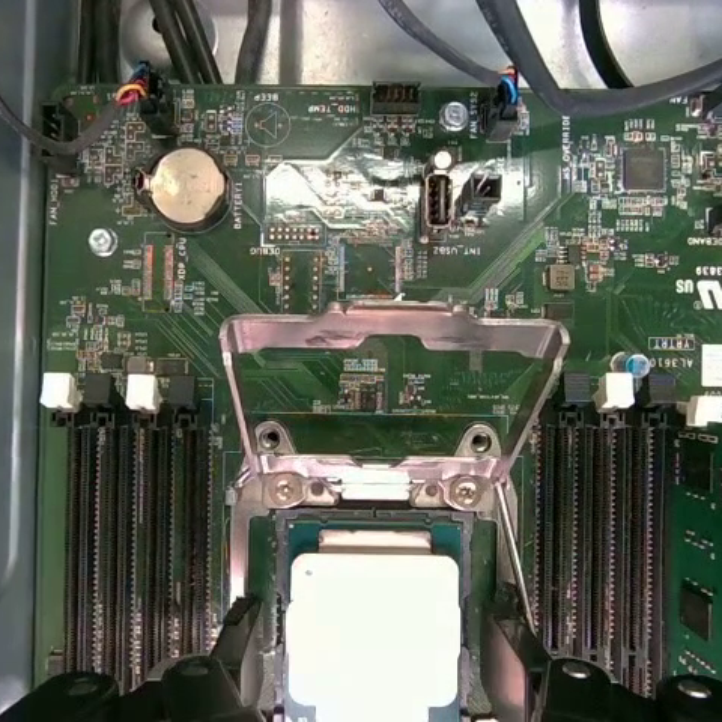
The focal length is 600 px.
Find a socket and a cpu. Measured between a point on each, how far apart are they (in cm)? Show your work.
Socket: pixel (265, 543), depth ~ 15.7 cm
Cpu: pixel (375, 632), depth ~ 14.9 cm
Gap in the image plane ~ 3.5 cm
Depth gap = 15.7 - 14.9 = 0.8 cm
Total distance = sqrt(gap in the image plane**2 + depth gap**2) = sqrt(3.5**2 + 0.8**2) = 3.6 cm
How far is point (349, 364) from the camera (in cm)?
16.1
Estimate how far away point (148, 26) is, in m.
0.179
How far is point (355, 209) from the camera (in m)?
0.162
